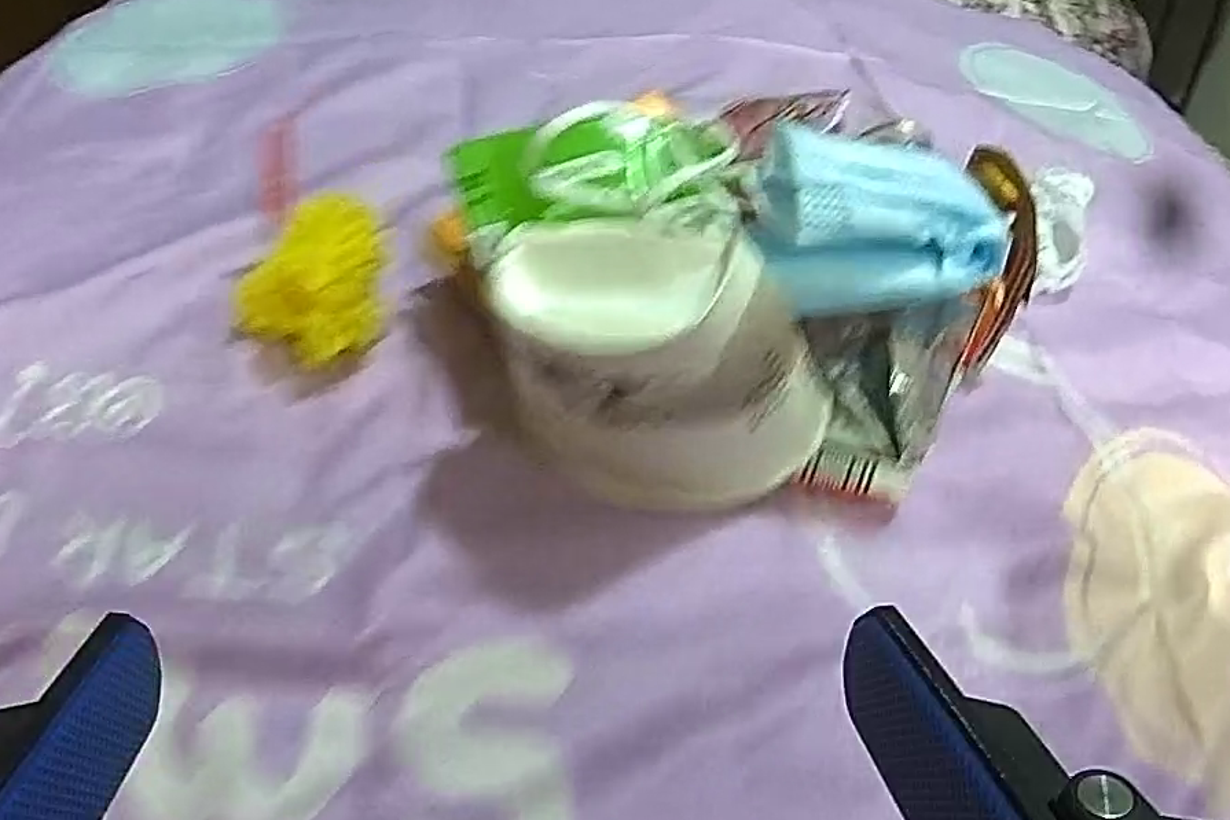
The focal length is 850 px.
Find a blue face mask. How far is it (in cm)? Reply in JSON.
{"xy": [874, 221], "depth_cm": 18.5}
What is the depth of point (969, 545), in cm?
22.7
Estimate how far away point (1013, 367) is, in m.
0.285
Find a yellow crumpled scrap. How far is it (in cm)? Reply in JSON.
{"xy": [319, 293], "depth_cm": 25.2}
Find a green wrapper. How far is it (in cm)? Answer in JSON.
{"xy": [503, 169], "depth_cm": 24.2}
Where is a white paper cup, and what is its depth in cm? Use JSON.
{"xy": [649, 367], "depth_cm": 17.9}
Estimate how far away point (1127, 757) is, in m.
0.174
